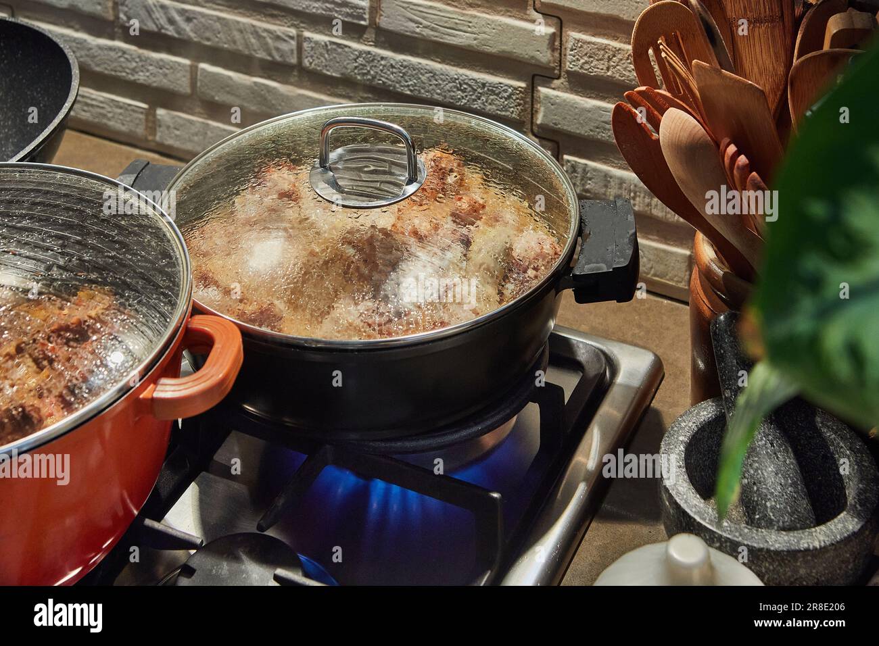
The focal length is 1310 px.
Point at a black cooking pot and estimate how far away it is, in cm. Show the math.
Location: (424, 357)
Edge pixels: (195, 265), (635, 276)
Span in pixels = √((635 − 195)² + (276 − 265)²) = 440 px
Actual span ≈ 29.3 cm
Distance from the camera = focal length × actual span ÷ span in pixels = 1310 × 29.3 ÷ 440 = 87.2 cm
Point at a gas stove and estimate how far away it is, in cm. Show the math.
Location: (393, 485)
Edge pixels: (81, 582), (621, 446)
Span in pixels = √((621 − 81)² + (582 − 446)²) = 557 px
Actual span ≈ 38.7 cm
Distance from the camera = focal length × actual span ÷ span in pixels = 1310 × 38.7 ÷ 557 = 91.0 cm
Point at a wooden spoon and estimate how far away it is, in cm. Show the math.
Location: (664, 180)
Edge pixels: (611, 113), (746, 278)
Span in pixels = √((746 − 611)² + (278 − 113)²) = 213 px
Actual span ≈ 15.1 cm
Distance from the camera = focal length × actual span ÷ span in pixels = 1310 × 15.1 ÷ 213 = 92.9 cm
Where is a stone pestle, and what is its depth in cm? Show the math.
Location: (769, 444)
Edge pixels: (723, 313), (794, 528)
Span in pixels = √((794 − 723)² + (528 − 313)²) = 226 px
Actual span ≈ 14.4 cm
Distance from the camera = focal length × actual span ÷ span in pixels = 1310 × 14.4 ÷ 226 = 83.5 cm
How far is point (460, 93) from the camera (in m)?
1.248
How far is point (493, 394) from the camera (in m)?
0.889
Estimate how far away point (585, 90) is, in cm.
117.9
